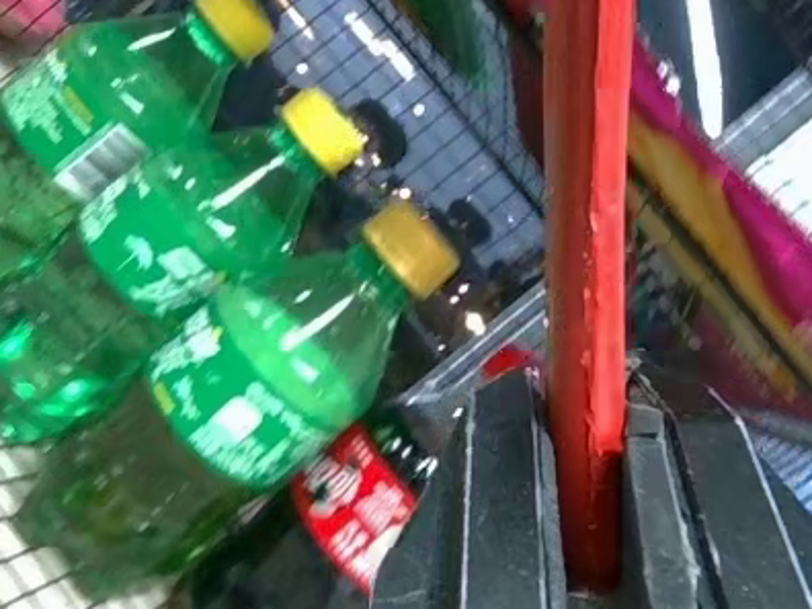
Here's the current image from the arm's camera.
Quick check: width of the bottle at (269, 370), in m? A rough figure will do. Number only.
0.06
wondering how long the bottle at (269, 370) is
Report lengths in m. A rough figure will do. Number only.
0.15
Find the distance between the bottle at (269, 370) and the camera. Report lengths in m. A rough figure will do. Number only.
0.24
